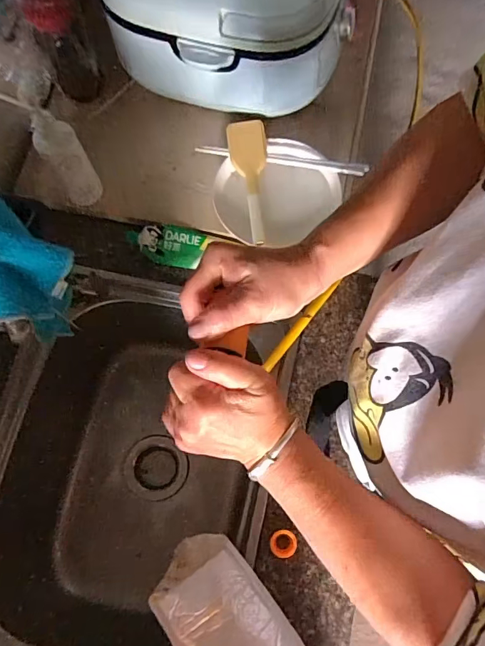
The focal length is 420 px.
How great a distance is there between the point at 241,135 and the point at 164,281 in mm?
234

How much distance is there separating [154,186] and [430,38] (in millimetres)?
1580

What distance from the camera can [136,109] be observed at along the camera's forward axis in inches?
28.76

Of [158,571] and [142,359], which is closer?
[158,571]

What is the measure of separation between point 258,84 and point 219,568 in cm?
62.9

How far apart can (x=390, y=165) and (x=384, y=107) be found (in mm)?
1562

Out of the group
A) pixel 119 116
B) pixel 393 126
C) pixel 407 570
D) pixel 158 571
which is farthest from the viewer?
pixel 393 126

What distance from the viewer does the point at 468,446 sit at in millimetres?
225

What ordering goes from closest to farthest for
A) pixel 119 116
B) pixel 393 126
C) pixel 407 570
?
pixel 407 570 → pixel 119 116 → pixel 393 126

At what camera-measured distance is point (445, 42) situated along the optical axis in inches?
67.88

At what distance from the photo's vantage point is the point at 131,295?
0.65 meters

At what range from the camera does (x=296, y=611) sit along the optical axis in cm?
47.9

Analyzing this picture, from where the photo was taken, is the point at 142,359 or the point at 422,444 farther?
the point at 142,359

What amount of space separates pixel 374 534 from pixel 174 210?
1.763 feet

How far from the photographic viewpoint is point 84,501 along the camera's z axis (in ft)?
2.29

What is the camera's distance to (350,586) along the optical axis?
0.27m

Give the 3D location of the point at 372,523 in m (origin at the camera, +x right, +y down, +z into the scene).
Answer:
(0.093, 0.143, 0.277)

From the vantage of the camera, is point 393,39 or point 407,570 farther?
point 393,39

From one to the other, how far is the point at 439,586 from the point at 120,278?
1.828 ft

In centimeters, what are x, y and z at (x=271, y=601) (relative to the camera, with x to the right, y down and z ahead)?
(3.4, 33.5, 46.5)

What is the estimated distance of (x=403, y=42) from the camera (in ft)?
5.63

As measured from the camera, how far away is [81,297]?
63.9 centimetres

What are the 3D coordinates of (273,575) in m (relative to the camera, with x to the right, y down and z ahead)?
(0.039, 0.323, 0.498)
